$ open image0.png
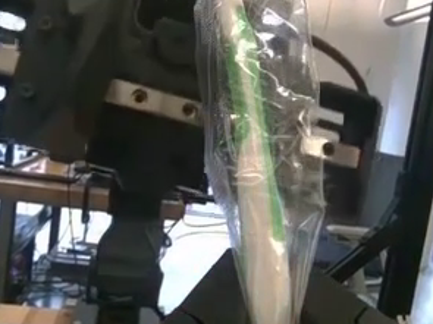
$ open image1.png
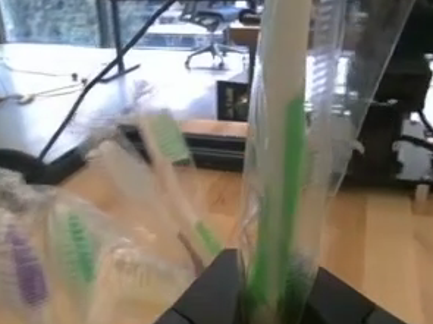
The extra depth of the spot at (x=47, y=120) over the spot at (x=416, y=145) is 2.977m.
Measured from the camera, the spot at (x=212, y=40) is 4.538m away.
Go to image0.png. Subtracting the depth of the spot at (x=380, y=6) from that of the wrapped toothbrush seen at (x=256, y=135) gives -4.147m.
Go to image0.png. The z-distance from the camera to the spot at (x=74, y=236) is 2.778m.
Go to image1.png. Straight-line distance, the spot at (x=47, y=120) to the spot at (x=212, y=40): 1.783m.
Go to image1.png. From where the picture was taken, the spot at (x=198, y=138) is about 0.666m away.
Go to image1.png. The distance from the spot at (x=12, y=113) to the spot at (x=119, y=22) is 1.540m.
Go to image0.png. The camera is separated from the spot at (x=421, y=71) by 0.602m.
